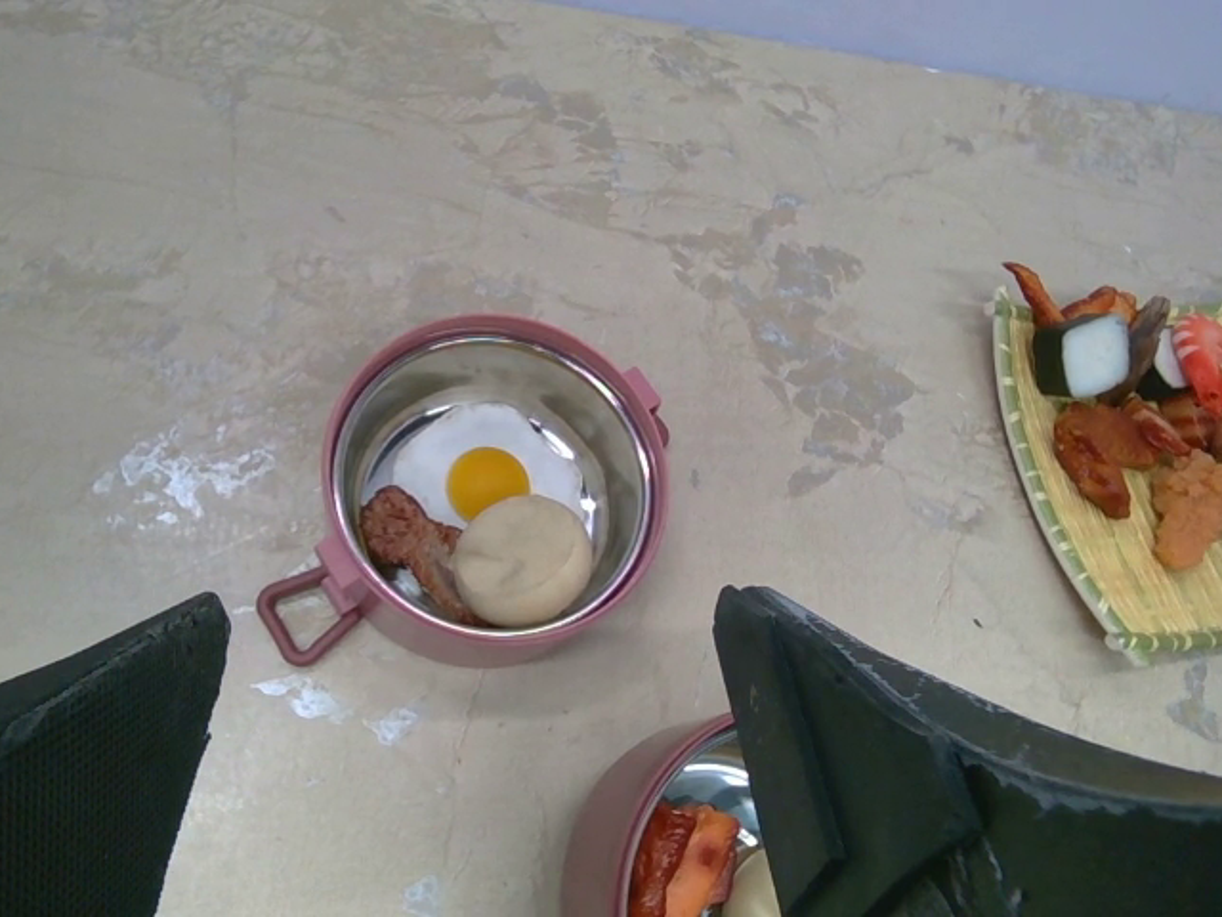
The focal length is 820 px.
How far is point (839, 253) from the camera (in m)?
0.51
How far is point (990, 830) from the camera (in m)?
0.07
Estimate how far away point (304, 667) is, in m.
0.36
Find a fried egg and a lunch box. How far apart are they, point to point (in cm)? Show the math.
Fried egg: pixel (474, 459), depth ≈ 39.4 cm
Lunch box: pixel (474, 358), depth ≈ 37.6 cm
Offset across the image ≈ 4.6 cm
Depth offset = 39.4 - 37.6 = 1.8 cm
Distance = sqrt(offset across the image^2 + depth offset^2) = sqrt(4.6^2 + 1.8^2) = 4.9 cm
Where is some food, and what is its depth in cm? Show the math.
Pixel: (520, 558)
Edges: (474, 609), (571, 512)
Span in pixels = sqrt((571 - 474)^2 + (609 - 512)^2) = 137 px
Actual span ≈ 5.6 cm
Depth = focal length * actual span / span in pixels = 820 * 5.6 / 137 = 33.5 cm
